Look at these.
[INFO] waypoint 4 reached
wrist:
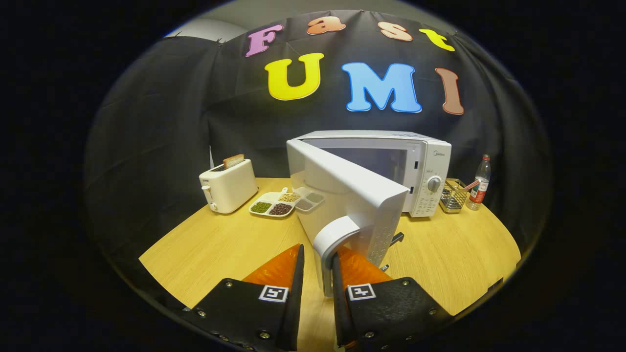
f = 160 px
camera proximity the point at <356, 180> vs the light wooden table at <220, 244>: The point at <356, 180>.
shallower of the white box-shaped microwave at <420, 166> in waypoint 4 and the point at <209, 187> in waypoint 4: The white box-shaped microwave at <420, 166> in waypoint 4.
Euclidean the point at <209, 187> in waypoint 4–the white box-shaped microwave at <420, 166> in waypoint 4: 621 mm.
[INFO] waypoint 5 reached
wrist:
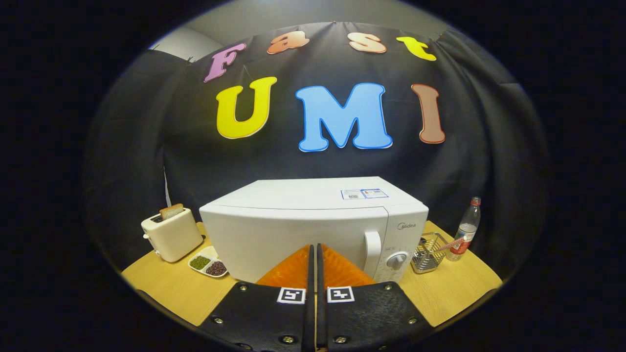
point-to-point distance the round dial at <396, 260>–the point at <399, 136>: 486 mm.
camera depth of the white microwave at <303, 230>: 214 mm.
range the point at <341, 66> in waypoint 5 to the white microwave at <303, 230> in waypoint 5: 685 mm.
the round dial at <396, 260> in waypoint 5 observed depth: 217 mm.
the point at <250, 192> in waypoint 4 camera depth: 616 mm.
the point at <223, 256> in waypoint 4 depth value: 306 mm.
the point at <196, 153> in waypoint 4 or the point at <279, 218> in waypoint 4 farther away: The point at <196, 153> in waypoint 4.
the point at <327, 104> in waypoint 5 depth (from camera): 529 mm.
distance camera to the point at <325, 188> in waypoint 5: 345 mm.
